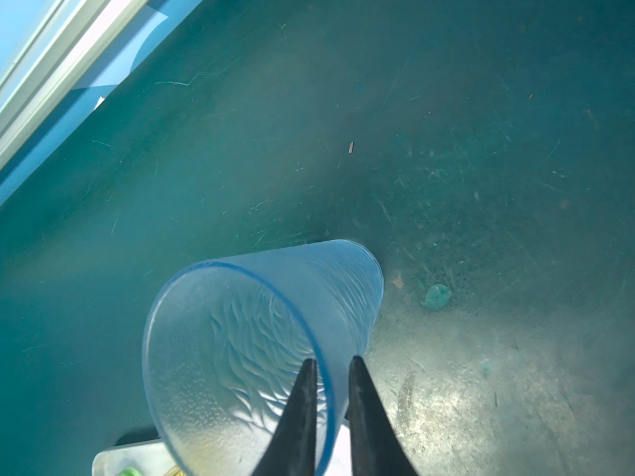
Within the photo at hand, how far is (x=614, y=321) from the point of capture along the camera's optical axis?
157mm

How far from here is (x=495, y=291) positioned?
0.18 metres

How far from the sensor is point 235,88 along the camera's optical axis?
0.25 m

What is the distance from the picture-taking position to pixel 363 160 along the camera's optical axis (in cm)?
20.7

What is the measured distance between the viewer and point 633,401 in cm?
15.8

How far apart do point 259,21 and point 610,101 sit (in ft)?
0.86

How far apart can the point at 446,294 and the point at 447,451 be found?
11.0 cm

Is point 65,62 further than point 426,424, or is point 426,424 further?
point 65,62

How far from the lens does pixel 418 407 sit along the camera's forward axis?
20.7cm

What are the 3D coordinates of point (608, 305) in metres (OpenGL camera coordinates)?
(0.177, -0.038, -0.158)

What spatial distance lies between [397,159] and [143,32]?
0.28 meters

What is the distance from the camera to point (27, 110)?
26.5 cm

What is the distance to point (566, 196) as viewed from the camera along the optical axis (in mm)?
160

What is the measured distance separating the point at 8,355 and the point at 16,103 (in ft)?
1.33

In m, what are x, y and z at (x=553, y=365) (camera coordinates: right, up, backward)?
(0.153, -0.077, -0.171)

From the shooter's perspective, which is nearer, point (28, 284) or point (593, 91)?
point (593, 91)

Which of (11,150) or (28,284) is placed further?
(28,284)

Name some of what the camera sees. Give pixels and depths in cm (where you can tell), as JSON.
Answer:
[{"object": "tray", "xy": [122, 457], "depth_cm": 34.9}, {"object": "dark green tabletop", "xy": [482, 165], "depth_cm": 17.6}, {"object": "pale blue glass", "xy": [259, 329]}]
